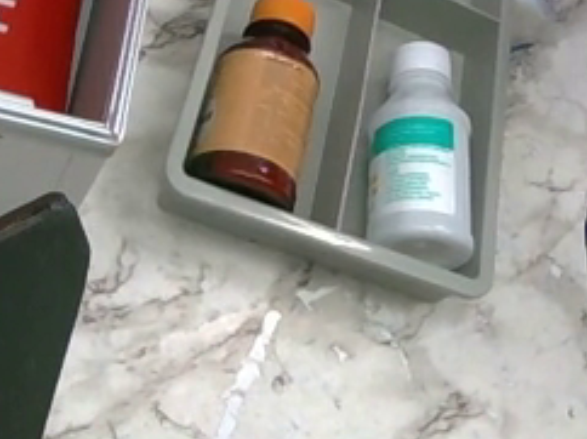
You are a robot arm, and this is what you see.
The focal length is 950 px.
Give me the range from the camera to the brown bottle at x=255, y=105. Use cm. Leave out the unit. 36.7
how wide is the white bottle at x=420, y=154, more than 8 cm? True or false? False.
How far away does the white bottle at x=420, y=154 sit from the point where this was shot? Use cm. Leave out the unit. 39.8
